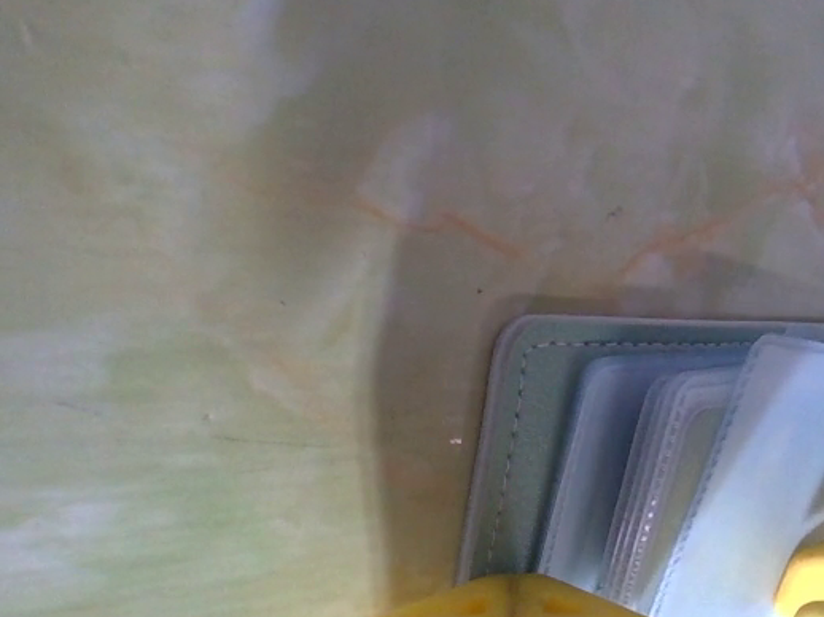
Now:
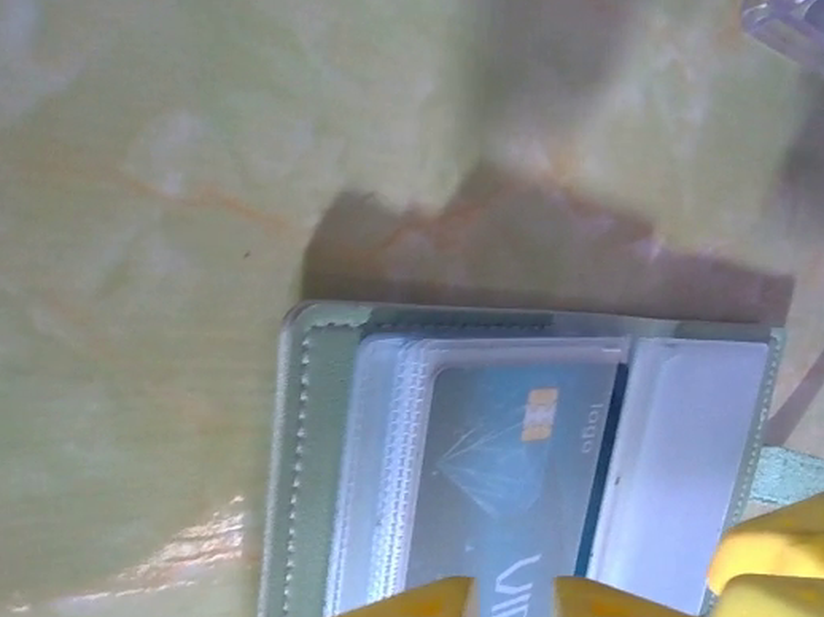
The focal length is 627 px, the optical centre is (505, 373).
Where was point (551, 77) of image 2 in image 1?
[820, 59]
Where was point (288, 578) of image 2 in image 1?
out of view
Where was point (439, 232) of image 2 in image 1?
[679, 255]
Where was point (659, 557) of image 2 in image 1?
out of view
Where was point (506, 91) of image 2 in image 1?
[771, 79]
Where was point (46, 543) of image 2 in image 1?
out of view
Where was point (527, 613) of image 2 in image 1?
out of view
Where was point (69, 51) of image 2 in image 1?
[314, 43]
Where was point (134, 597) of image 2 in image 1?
out of view
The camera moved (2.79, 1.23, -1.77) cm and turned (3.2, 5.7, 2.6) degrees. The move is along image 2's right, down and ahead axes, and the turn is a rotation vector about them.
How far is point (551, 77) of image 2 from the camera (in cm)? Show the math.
In image 1: (820, 59)
Lens distortion: small
Corrected for the turn = (820, 59) rotated by (-3.2, -5.7, -2.6) degrees = (726, 102)
Shift in x = 726 - 551 = 175 px
Pixels from centre = 726 - 505 = 221 px
Depth = (focal length * move right - pixels from centre * move ahead) / shift = (627 * 2.79 - 221 * (-1.77)) / 175 = (1749.33 - (-391.17)) / 175 = 2140.5 / 175 = 12.2 cm
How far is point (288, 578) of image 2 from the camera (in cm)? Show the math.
In image 1: out of view, so can't triangulate
Depth ≈ 10.6 cm
